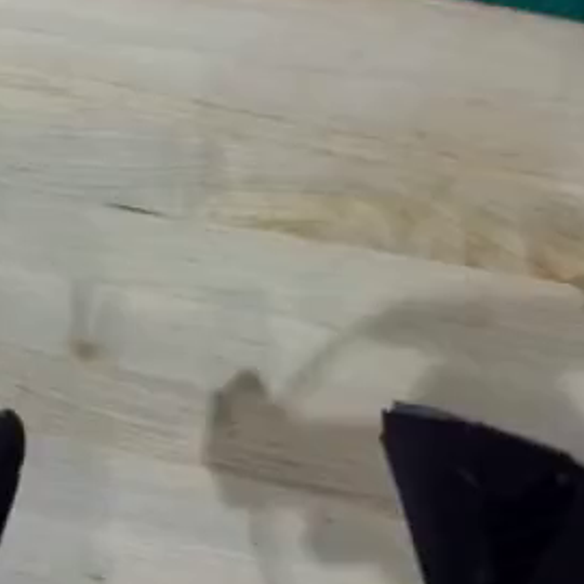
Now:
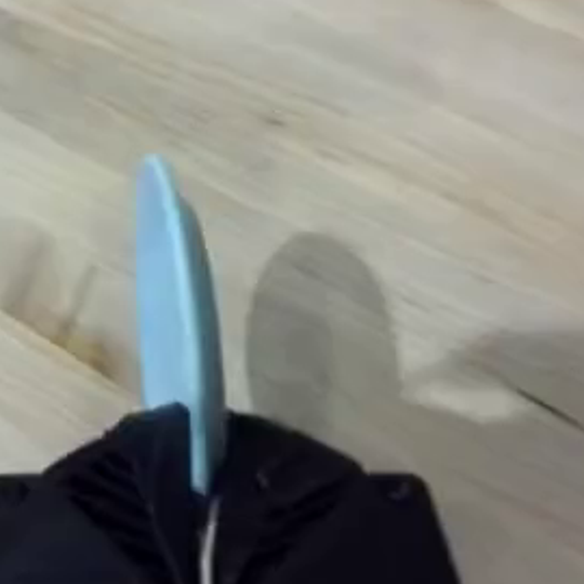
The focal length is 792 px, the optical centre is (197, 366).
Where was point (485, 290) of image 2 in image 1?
[72, 144]
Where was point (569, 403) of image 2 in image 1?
[149, 201]
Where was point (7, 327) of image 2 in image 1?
out of view
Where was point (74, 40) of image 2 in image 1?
out of view
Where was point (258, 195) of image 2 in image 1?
out of view
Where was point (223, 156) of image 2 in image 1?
out of view
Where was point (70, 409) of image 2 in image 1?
out of view
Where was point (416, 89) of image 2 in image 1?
out of view
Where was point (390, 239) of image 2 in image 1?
out of view
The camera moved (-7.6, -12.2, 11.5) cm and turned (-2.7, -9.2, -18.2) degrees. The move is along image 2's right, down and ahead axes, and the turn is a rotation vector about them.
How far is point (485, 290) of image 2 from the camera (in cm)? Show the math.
In image 1: (72, 144)
Lens distortion: small
Without the rotation = (72, 144) rotated by (2.7, 9.2, 18.2) degrees = (279, 97)
Disparity in x = 279 - 485 = -206 px
Pixels from centre = 279 - 197 = 82 px
Depth = (focal length · move right - pixels from centre · move ahead) / disparity = (792 · (-7.6) - 82 · 11.5) / (-206) = (-6019.2 - 943) / (-206) = -6962.2 / (-206) = 33.8 cm
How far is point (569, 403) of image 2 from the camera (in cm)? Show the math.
In image 1: (149, 201)
Lens distortion: small
Without the rotation = (149, 201) rotated by (2.7, 9.2, 18.2) degrees = (336, 174)
Disparity in x = 336 - 569 = -233 px
Pixels from centre = 336 - 197 = 139 px
Depth = (focal length · move right - pixels from centre · move ahead) / disparity = (792 · (-7.6) - 139 · 11.5) / (-233) = (-6019.2 - 1598.5) / (-233) = -7617.7 / (-233) = 32.7 cm
